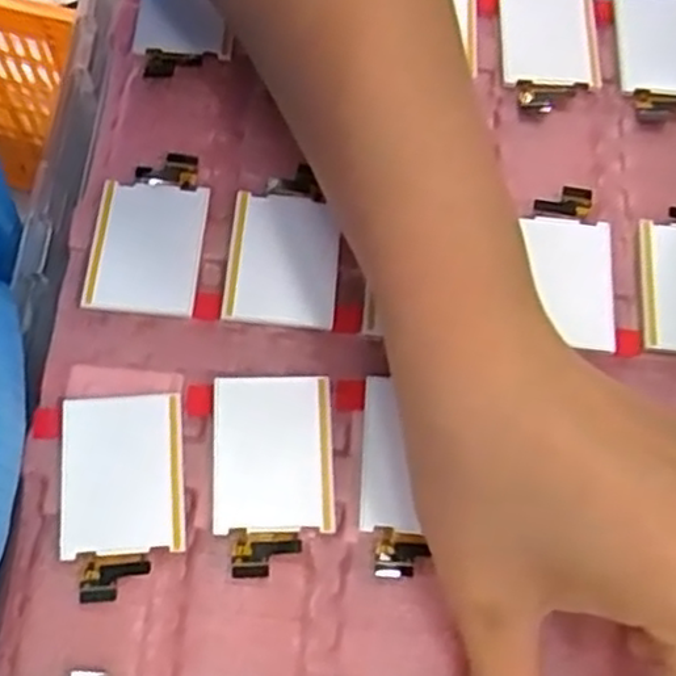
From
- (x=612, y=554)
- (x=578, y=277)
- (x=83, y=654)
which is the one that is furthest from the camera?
(x=578, y=277)

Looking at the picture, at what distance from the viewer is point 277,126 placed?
299 mm

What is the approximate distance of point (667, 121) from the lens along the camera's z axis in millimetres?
314

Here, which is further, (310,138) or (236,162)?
(236,162)

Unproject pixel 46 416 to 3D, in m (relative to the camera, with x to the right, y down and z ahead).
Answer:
(-0.088, 0.024, 0.253)

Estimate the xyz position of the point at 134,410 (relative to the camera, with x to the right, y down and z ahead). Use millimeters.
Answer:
(-61, 22, 254)

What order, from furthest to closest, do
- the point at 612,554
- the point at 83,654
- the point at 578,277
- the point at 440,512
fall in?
the point at 578,277
the point at 83,654
the point at 440,512
the point at 612,554

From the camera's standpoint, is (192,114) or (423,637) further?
(192,114)

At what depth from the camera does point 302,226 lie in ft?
0.934

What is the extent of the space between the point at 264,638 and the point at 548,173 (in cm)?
18.0

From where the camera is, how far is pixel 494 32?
0.327m

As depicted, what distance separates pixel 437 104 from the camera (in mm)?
231

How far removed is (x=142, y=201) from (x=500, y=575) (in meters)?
0.163

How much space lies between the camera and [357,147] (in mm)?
228

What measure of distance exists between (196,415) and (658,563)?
0.448 ft

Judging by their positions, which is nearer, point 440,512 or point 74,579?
point 440,512

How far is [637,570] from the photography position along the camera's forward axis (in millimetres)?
184

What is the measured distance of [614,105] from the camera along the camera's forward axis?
0.318 meters

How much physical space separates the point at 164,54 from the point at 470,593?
0.210m

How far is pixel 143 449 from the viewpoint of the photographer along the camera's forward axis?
25.0cm

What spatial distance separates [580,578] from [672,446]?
0.121 feet

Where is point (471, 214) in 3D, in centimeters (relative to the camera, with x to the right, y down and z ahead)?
(3.5, -3.2, 22.5)

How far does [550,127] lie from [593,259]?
5.7 centimetres
